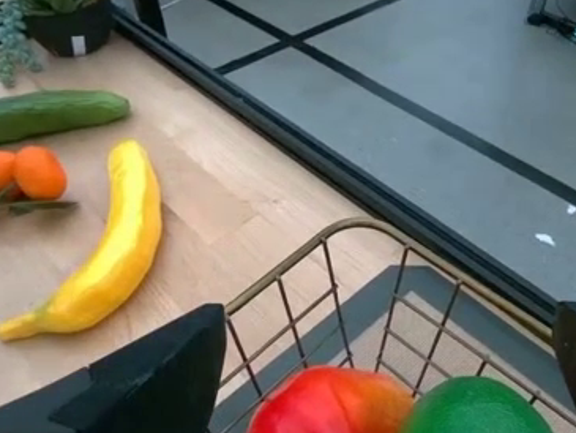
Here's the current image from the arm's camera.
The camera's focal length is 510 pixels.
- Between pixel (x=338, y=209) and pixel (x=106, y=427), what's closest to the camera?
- pixel (x=106, y=427)
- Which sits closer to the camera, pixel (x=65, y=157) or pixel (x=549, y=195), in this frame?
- pixel (x=65, y=157)
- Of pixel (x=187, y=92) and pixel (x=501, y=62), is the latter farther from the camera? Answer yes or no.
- yes
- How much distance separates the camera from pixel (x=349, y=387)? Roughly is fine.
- about 216 mm
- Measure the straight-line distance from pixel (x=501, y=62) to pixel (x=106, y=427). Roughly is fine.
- about 2388 mm
